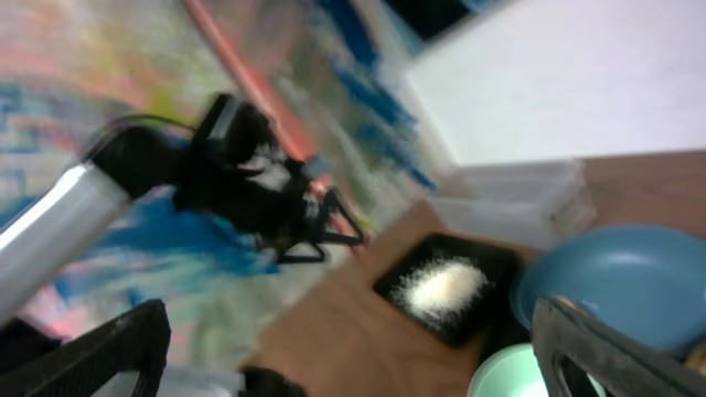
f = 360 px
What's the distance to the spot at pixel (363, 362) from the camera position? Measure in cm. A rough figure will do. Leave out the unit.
61

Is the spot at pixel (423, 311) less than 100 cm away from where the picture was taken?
Yes.

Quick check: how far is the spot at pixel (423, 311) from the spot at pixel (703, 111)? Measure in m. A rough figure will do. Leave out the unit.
0.54

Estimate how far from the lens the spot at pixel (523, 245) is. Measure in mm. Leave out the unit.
622

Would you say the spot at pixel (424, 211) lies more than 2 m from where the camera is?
No.

